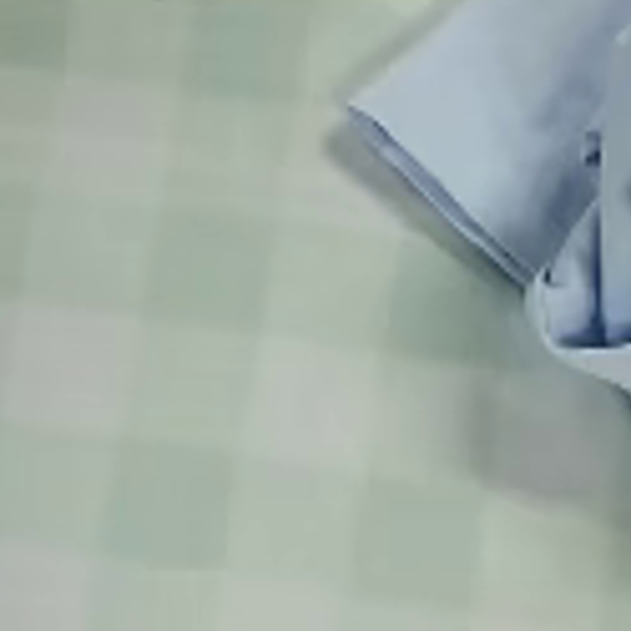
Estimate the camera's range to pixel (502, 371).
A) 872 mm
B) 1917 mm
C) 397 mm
C
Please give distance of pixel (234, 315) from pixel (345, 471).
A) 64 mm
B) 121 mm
A
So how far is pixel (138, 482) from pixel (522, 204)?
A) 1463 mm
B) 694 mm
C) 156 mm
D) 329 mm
C
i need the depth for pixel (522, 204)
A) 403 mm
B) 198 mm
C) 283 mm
A
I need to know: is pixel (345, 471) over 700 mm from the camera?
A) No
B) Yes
A
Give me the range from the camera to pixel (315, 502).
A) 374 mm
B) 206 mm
A
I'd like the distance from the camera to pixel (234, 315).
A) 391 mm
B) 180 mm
A
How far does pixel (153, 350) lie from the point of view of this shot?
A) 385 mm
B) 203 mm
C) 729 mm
A
